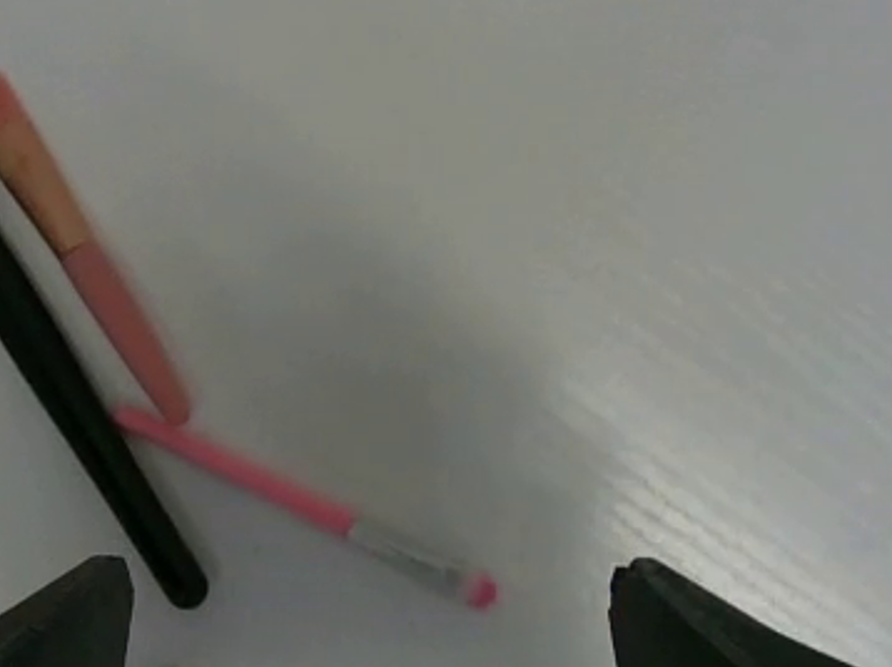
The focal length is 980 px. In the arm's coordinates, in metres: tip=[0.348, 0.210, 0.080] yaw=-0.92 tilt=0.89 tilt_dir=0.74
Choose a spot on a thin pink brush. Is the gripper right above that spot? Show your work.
Thin pink brush: pixel (459, 583)
Spot straight below the gripper: (413, 533)
Offset right in the image: about 0.012 m
Offset up in the image: about -0.013 m
Image right, in the arm's axes = (cos(yaw), sin(yaw)) = (cos(-0.92), sin(-0.92)) = (0.606, -0.796)
Image up, in the arm's axes = (-sin(yaw), cos(yaw)) = (0.796, 0.606)
Move = offset right * image right + offset up * image up = 0.012 * (0.606, -0.796) + (-0.013) * (0.796, 0.606) = (-0.003, -0.017) m
Goal = tip + move = (0.348, 0.210) + (-0.003, -0.017) = (0.345, 0.193) m
Length of the move = sqrt((-0.003)^2 + (-0.017)^2) = 0.017 m
Lined up (within 0.02 m)? 0.017 < 0.02, so yes
